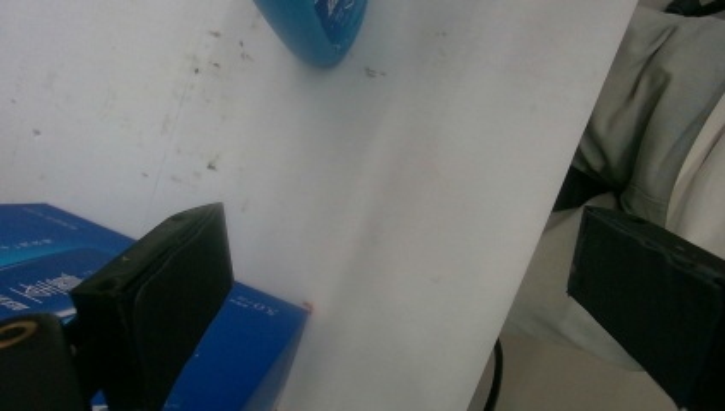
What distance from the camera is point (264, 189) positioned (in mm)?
292

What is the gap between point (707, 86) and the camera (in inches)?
14.14

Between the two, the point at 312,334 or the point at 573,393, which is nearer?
the point at 312,334

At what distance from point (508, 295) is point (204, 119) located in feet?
0.90

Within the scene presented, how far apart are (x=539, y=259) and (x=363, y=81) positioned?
0.28 meters

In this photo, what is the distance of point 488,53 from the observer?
27.1cm

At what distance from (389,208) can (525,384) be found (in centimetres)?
90.0

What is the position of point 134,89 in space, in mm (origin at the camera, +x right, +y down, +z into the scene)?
(-183, -93, 296)

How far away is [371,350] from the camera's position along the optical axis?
0.29 meters

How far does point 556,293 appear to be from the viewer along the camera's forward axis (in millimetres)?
397

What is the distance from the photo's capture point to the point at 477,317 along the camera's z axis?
11.27 inches

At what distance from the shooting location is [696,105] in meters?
0.36

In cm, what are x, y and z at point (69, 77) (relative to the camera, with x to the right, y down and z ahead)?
(-23.9, -10.4, 29.9)

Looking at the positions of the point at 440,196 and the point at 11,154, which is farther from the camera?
the point at 11,154

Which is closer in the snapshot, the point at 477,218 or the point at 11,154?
the point at 477,218

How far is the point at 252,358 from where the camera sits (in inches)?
8.33

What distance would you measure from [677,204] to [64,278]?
507mm

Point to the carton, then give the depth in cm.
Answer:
(238, 341), 22.2 cm
